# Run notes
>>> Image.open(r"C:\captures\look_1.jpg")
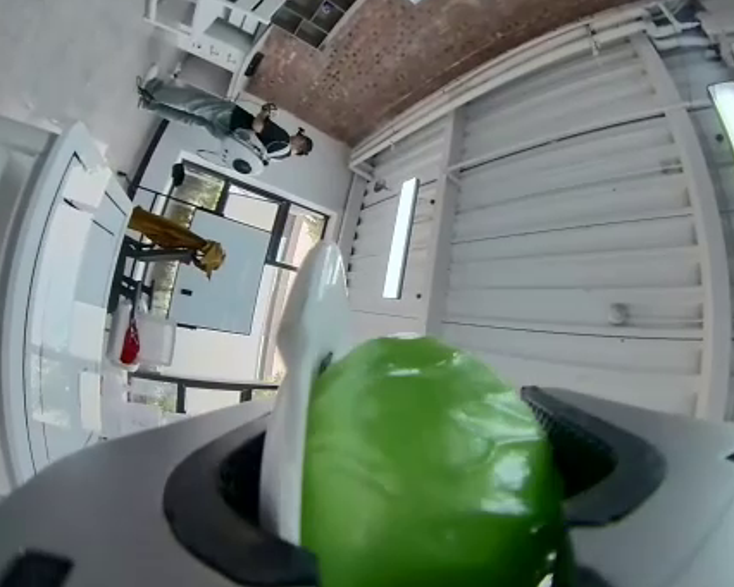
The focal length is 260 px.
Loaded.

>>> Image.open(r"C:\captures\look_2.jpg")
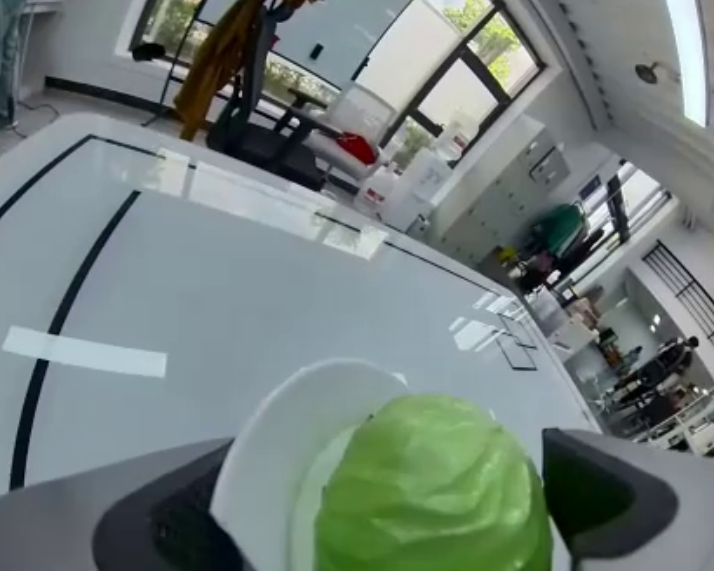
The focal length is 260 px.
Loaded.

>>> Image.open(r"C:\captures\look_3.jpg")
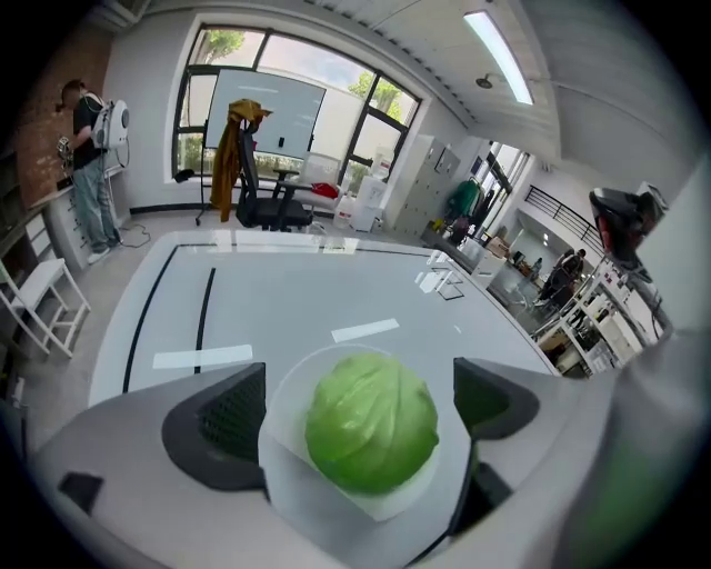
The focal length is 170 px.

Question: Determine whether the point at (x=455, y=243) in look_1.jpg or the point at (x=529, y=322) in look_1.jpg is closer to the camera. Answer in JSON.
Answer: {"result": "point at (x=529, y=322) in look_1.jpg"}

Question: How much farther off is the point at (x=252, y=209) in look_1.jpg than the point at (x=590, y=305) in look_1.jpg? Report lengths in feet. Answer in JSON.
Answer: {"result_ft": 7.0}

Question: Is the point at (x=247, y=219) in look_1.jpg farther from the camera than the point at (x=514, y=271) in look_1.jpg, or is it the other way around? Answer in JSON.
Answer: {"result": "point at (x=247, y=219) in look_1.jpg"}

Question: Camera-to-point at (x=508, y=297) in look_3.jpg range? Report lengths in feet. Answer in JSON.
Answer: {"result_ft": 8.7}

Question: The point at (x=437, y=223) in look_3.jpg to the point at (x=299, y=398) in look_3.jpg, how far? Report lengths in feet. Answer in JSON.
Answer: {"result_ft": 13.8}

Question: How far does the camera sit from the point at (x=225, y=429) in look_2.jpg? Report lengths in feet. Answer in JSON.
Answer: {"result_ft": 0.3}

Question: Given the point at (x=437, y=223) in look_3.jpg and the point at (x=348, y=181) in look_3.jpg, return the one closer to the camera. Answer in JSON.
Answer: {"result": "point at (x=348, y=181) in look_3.jpg"}

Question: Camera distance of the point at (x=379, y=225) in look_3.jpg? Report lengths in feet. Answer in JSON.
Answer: {"result_ft": 9.0}

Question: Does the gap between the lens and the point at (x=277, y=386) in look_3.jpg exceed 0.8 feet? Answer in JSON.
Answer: {"result": false}

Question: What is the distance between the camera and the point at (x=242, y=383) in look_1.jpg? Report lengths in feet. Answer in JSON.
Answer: {"result_ft": 10.7}

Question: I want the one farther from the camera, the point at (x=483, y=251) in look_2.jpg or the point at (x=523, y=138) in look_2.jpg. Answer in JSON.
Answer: {"result": "point at (x=483, y=251) in look_2.jpg"}

